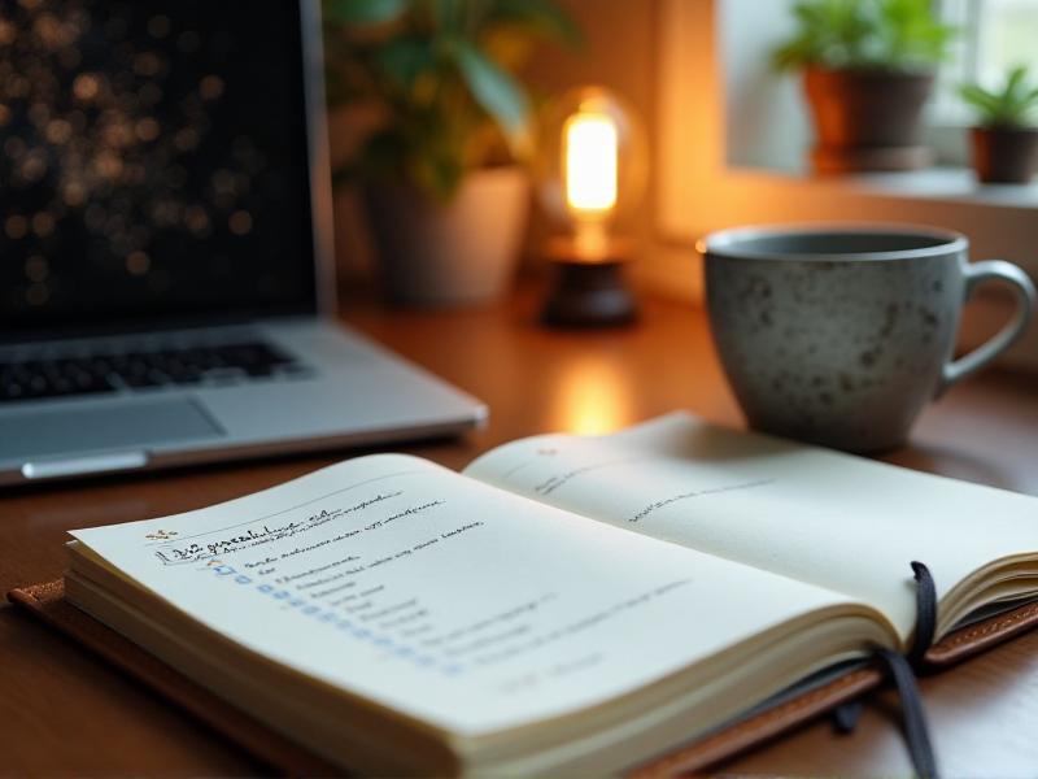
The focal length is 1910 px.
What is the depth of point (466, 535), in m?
0.598
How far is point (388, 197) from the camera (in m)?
0.977
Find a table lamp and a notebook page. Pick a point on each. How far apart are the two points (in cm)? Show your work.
Table lamp: at (589, 204), depth: about 95.1 cm
Notebook page: at (446, 590), depth: about 57.0 cm
Difference across the image: about 16.2 cm
Depth difference = 95.1 - 57.0 = 38.1 cm
Distance = sqrt(difference across the image^2 + depth difference^2) = sqrt(16.2^2 + 38.1^2) = 41.4 cm
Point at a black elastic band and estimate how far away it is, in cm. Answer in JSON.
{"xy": [923, 614], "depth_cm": 57.0}
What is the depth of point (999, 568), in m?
0.591
